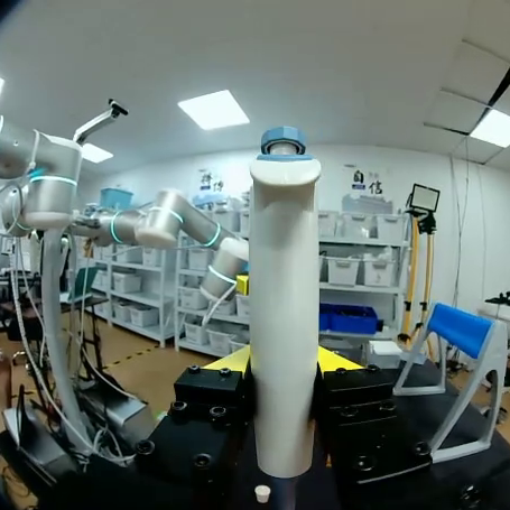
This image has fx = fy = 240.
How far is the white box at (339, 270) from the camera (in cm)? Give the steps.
Real size ≈ 25.4 cm
Opposite edges: (329, 270), (358, 272)
Size in the image = √((358 − 329)² + (272 − 270)²) = 29 px
Distance = focal length × real size / size in the image = 240 × 25.4 / 29 = 210.2 cm
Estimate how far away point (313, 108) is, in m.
1.973
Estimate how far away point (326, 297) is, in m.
2.591
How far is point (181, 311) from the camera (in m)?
2.409
